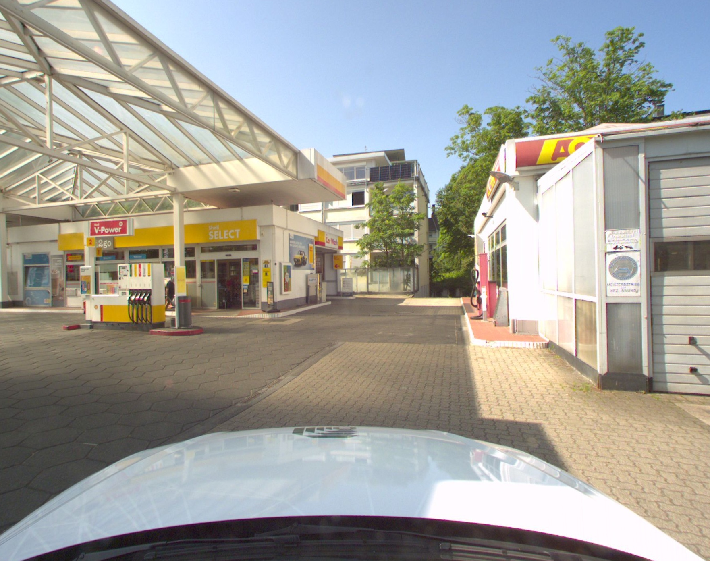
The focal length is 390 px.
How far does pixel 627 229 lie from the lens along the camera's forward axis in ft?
18.3

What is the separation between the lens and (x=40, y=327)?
445 inches

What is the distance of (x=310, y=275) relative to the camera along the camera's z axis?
19.5m

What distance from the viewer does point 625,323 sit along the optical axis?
18.4 ft

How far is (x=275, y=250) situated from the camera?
15601 millimetres

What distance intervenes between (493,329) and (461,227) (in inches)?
1282

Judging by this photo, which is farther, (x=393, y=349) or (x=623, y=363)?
(x=393, y=349)

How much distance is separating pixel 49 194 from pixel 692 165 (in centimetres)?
2588

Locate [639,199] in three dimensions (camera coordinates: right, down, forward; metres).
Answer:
(3.72, -1.06, 5.55)

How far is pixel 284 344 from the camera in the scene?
8767 millimetres

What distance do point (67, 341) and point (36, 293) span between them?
13784 millimetres

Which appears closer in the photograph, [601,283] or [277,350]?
[601,283]

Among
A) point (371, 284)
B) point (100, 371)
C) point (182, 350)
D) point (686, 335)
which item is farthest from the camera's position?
point (371, 284)

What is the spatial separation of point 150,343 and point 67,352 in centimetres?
166

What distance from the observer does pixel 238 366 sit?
6.96m

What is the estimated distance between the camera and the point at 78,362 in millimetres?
6754

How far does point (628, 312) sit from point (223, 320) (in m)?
11.4

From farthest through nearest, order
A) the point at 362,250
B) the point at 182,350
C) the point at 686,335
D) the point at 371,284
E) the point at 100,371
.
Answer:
the point at 371,284 → the point at 362,250 → the point at 182,350 → the point at 100,371 → the point at 686,335

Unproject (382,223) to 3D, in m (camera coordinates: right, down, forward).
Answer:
(1.85, -4.22, 29.59)

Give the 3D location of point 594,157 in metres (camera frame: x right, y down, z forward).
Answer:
(3.21, -1.65, 5.63)

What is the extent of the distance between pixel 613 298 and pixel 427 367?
2.77 metres

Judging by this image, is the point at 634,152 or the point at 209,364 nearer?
the point at 634,152

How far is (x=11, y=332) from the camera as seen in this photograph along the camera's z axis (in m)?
10.3
